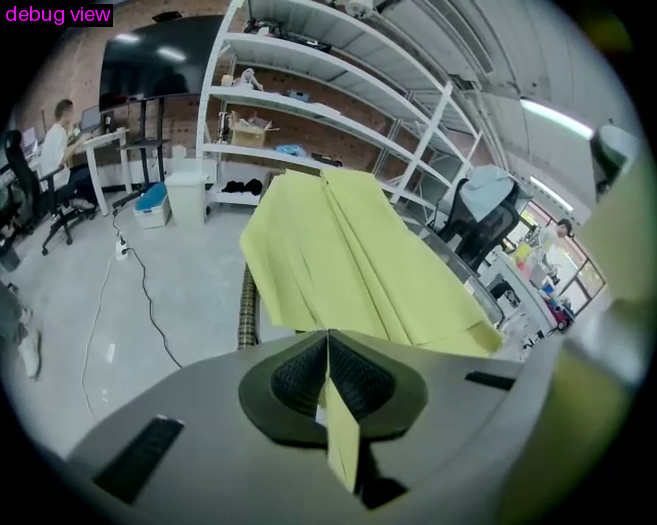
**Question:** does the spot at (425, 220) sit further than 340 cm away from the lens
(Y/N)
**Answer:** N

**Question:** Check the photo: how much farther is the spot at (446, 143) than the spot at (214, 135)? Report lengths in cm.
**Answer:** The spot at (446, 143) is 42.6 cm farther back.

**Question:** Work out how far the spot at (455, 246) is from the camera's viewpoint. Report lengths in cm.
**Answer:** The depth is 90.3 cm.

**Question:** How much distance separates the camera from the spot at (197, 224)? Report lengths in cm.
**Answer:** 103.2 cm.

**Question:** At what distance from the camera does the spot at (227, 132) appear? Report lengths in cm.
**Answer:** That's 86.9 cm.

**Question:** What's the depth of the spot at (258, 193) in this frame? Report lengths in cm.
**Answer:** I'd estimate 132.2 cm.

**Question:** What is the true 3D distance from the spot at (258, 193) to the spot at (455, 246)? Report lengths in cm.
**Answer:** 168.3 cm or so.

